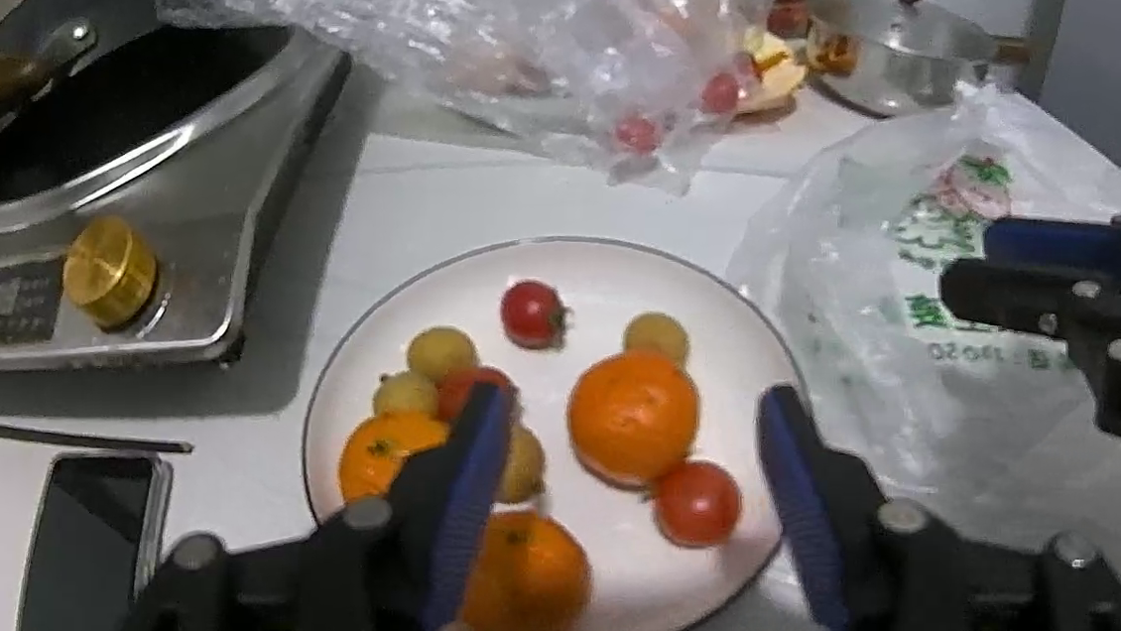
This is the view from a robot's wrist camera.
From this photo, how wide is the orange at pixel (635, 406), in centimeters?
4.3 centimeters
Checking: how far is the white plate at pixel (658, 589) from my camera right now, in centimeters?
16.9 centimeters
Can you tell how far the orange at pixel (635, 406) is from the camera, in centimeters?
18.2 centimeters
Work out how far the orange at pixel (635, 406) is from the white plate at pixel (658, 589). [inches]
2.4 inches
